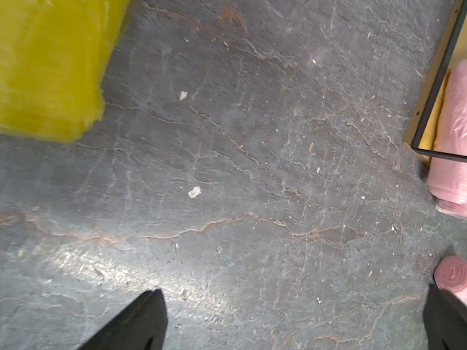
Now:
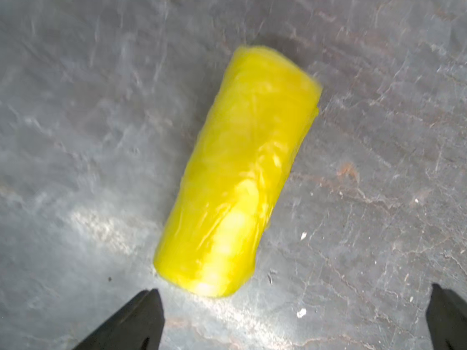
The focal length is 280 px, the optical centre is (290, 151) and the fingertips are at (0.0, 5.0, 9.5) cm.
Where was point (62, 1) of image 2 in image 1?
out of view
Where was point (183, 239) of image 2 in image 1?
out of view
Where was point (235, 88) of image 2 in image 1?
out of view
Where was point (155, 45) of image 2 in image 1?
out of view
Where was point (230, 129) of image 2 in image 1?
out of view
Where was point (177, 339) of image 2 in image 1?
[4, 242]
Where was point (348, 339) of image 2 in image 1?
[255, 218]
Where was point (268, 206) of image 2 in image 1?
[108, 8]
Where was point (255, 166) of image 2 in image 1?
out of view
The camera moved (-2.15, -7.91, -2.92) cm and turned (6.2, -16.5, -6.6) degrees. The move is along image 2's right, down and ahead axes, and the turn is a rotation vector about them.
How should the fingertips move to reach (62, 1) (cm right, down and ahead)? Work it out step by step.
Same point in image 1: out of view, so can't triangulate
Estimated depth ≈ 15.8 cm
Right of the camera ≈ -13.0 cm
Down from the camera ≈ -8.0 cm
Offset = (right, down, depth) - fingertips = (-13.0, -8.0, 15.8) - (0.0, 5.0, 9.5) = (-13.0, -13.0, 6.3) cm
Would the fingertips close on that exact spot? no
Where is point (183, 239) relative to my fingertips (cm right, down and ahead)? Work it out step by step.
Same point in image 1: out of view, so can't triangulate
Estimated depth ≈ 15.2 cm
Right of the camera ≈ -5.8 cm
Down from the camera ≈ 4.5 cm
Offset = (right, down, depth) - fingertips = (-5.8, 4.5, 15.2) - (0.0, 5.0, 9.5) = (-5.8, -0.5, 5.7) cm
Would the fingertips close on that exact spot? no
